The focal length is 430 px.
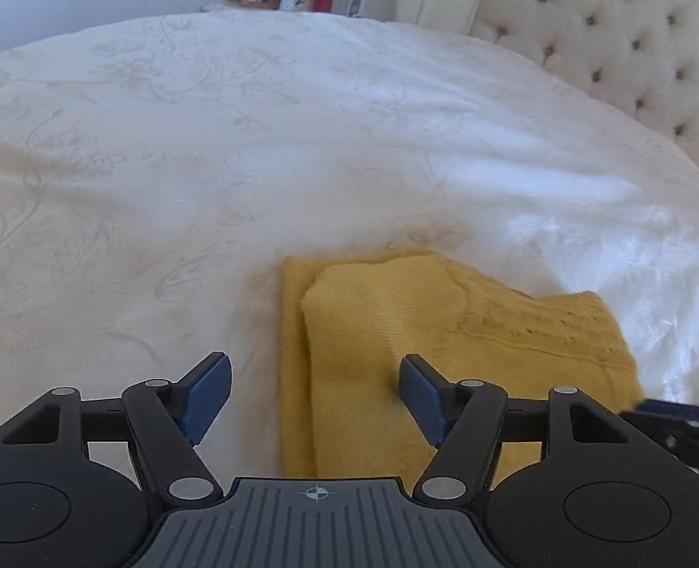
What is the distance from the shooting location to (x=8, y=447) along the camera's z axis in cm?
5.7

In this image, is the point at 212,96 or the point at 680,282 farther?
the point at 680,282

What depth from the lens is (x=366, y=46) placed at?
1.973 feet

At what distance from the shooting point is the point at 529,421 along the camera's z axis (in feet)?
0.308

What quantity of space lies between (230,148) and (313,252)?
0.363 ft

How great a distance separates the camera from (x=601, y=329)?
0.220 m

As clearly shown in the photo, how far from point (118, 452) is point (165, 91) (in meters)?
0.313

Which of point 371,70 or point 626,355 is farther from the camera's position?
point 371,70

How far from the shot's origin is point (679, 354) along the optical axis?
29.9 cm

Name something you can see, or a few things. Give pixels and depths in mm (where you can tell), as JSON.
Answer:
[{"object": "white bedspread", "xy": [149, 180], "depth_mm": 232}, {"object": "tufted cream headboard", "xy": [666, 25]}, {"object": "small mustard-yellow knit garment", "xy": [413, 335], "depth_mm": 180}]

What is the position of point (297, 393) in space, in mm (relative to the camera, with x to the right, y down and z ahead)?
(-21, 45, 173)

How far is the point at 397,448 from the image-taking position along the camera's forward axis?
14.7 cm

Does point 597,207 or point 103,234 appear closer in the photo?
point 103,234

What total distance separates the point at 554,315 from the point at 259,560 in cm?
21.3

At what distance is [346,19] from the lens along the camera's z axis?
672 mm

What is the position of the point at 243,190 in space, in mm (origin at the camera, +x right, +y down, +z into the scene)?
(-65, -57, 253)

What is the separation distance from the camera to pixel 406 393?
0.449 feet

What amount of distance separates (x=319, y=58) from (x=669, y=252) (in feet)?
1.666
